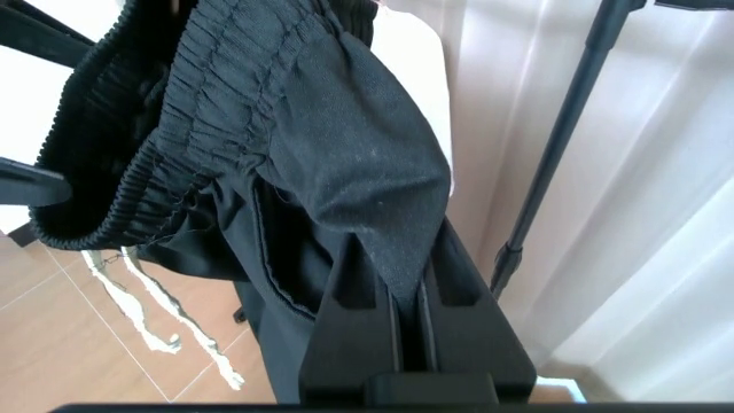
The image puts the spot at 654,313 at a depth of seventy-nine centimetres.
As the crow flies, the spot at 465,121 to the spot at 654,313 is fifty-nine centimetres.
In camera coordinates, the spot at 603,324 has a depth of ninety-one centimetres.
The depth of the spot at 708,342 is seventy-four centimetres.
